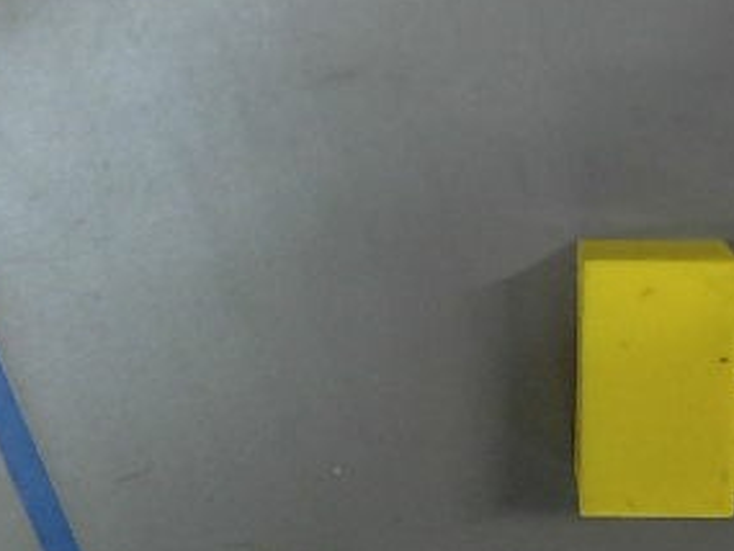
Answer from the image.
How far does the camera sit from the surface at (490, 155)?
11.9 inches

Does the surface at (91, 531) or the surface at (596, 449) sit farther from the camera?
The surface at (91, 531)

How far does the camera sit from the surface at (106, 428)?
13.0 inches

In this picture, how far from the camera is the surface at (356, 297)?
12.4 inches

